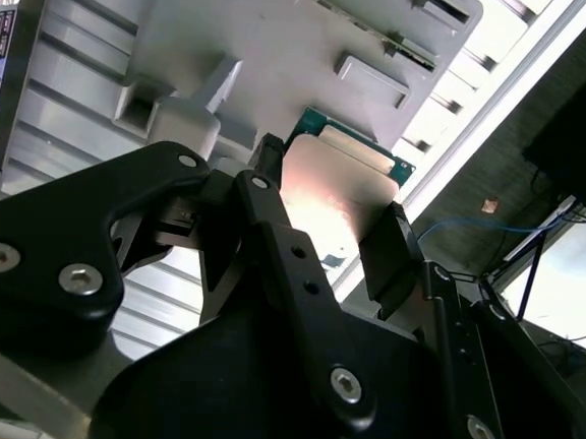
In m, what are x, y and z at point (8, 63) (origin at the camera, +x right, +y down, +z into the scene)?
(-0.210, -0.115, 0.292)

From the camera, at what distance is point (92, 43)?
301mm

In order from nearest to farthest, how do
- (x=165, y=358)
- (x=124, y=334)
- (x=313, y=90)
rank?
(x=165, y=358)
(x=313, y=90)
(x=124, y=334)

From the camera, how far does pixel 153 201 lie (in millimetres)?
94

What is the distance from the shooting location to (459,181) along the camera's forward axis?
130.5 cm

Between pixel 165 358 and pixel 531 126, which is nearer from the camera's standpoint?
pixel 165 358

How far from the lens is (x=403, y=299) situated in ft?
0.397

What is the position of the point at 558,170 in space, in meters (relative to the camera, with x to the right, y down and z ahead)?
(0.725, -0.135, 1.090)

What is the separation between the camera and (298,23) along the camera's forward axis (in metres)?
0.288

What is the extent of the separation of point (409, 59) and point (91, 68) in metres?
0.242

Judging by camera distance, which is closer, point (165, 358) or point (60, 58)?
point (165, 358)

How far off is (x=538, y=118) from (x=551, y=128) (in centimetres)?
4.7

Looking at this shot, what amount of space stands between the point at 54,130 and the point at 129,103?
89mm

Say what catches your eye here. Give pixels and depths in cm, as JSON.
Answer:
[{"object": "cpu", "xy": [339, 184], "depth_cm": 14.4}]

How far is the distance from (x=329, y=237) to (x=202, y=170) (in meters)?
0.063

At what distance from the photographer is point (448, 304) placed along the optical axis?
102 mm

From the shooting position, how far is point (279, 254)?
0.274ft

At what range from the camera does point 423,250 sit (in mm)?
1457
